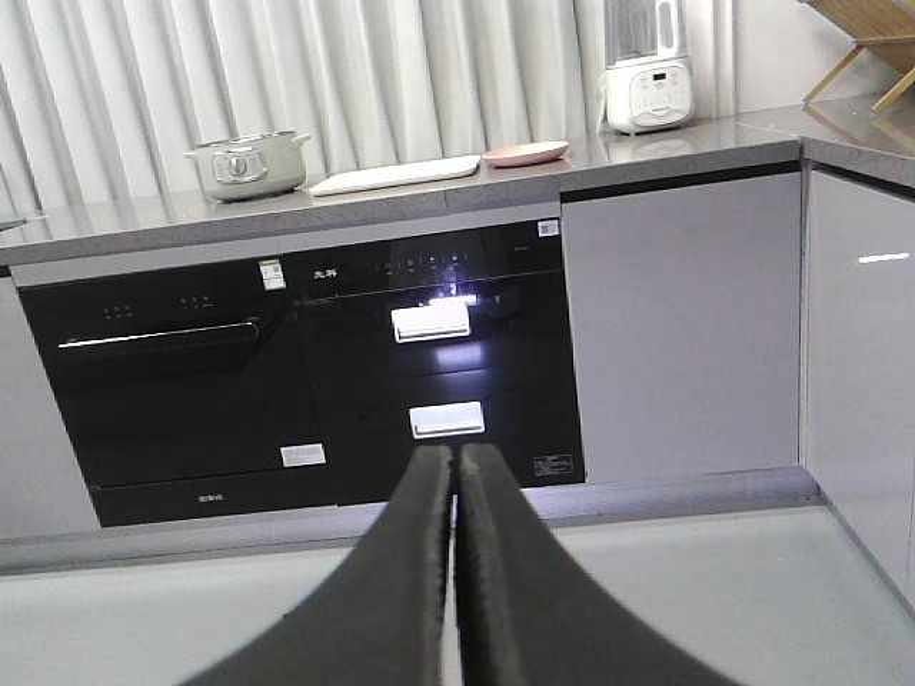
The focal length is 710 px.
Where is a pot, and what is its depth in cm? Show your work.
Pixel: (255, 165)
Edge pixels: (199, 174), (302, 158)
Span in pixels = sqrt((302 - 199)**2 + (174 - 158)**2) = 104 px
Physical span ~ 23.9 cm
Distance = focal length * physical span / span in pixels = 710 * 23.9 / 104 = 163.2 cm
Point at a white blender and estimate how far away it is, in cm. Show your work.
Pixel: (646, 85)
Edge pixels: (606, 67), (691, 67)
Span in pixels = 691 - 606 = 85 px
Physical span ~ 20.0 cm
Distance = focal length * physical span / span in pixels = 710 * 20.0 / 85 = 167.1 cm
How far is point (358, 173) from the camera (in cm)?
181.1
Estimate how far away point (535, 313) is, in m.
1.502
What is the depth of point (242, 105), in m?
2.003
